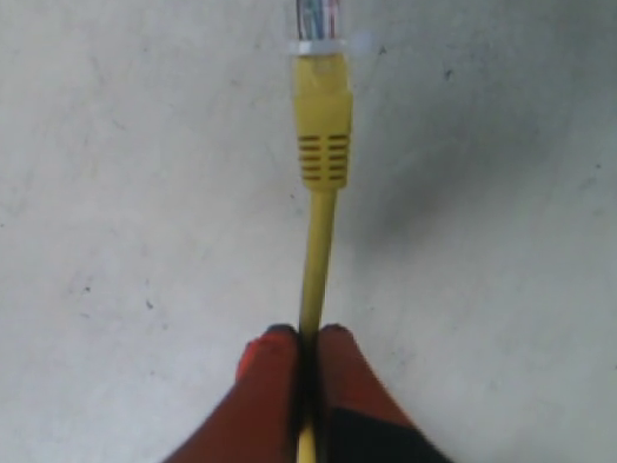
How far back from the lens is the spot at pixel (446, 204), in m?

Close to 0.156 m.

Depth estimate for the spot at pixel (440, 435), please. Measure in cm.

Depth: 16.3 cm.

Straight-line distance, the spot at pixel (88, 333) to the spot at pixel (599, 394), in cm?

About 14.0 cm apart.

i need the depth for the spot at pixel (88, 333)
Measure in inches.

It's roughly 6.3 in from the lens.

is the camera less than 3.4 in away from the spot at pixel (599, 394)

No

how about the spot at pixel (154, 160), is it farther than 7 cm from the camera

Yes

